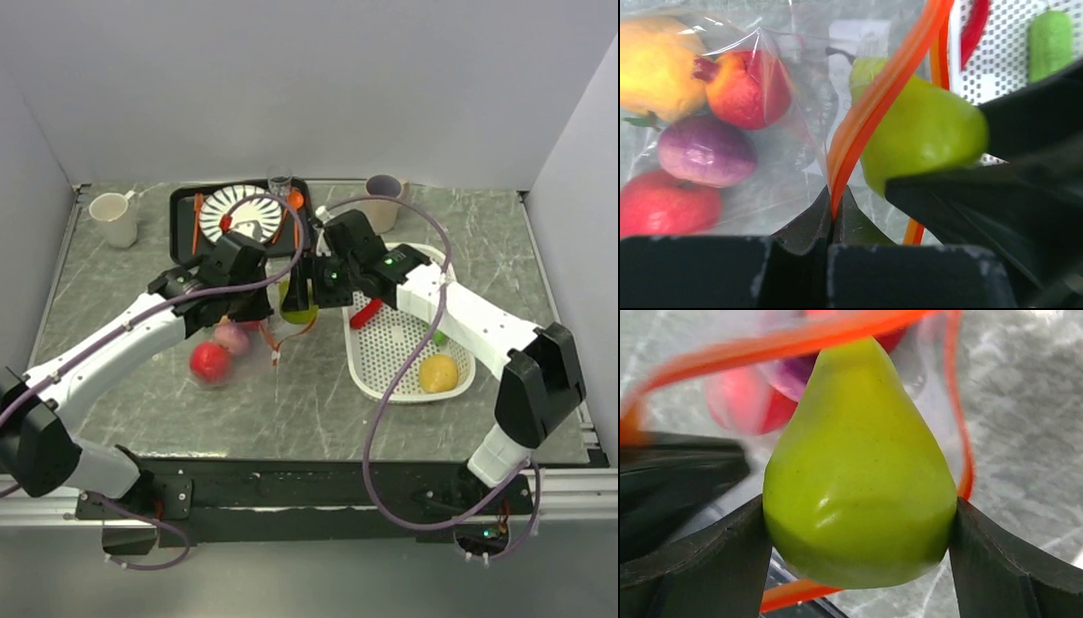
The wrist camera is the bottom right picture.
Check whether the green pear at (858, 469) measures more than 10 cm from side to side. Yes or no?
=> No.
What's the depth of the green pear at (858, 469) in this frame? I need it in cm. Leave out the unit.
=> 11.3
